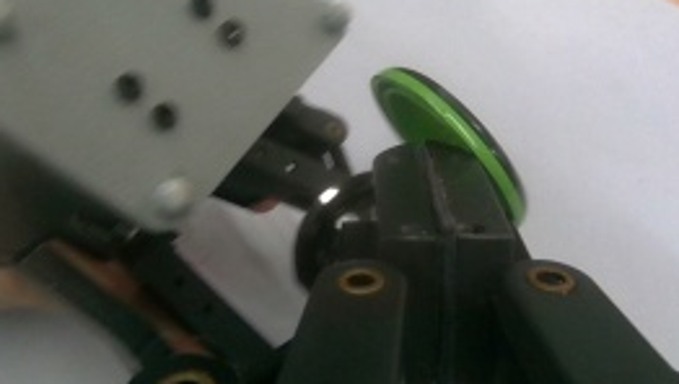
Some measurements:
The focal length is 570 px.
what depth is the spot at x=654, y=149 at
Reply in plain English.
The spot at x=654, y=149 sits 24.1 cm from the camera.

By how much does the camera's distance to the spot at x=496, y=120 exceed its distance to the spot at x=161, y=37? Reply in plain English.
With the spot at x=161, y=37 set to zero depth, the spot at x=496, y=120 sits at 16.8 cm.

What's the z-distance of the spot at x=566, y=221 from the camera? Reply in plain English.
The spot at x=566, y=221 lies at roughly 23.0 cm from the camera.

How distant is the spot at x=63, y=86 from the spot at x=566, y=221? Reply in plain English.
Straight-line distance, the spot at x=566, y=221 to the spot at x=63, y=86: 20.0 cm.

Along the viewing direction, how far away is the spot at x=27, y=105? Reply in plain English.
The distance from the camera to the spot at x=27, y=105 is 8.3 cm.

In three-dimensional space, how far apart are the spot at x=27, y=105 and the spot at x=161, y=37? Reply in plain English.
Going straight from the spot at x=27, y=105 to the spot at x=161, y=37 covers 2.3 cm.

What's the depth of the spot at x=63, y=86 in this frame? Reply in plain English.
Relative to the camera, the spot at x=63, y=86 sits at a depth of 8.5 cm.

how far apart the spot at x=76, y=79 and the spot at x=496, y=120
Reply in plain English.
The actual distance between the spot at x=76, y=79 and the spot at x=496, y=120 is close to 21.0 cm.

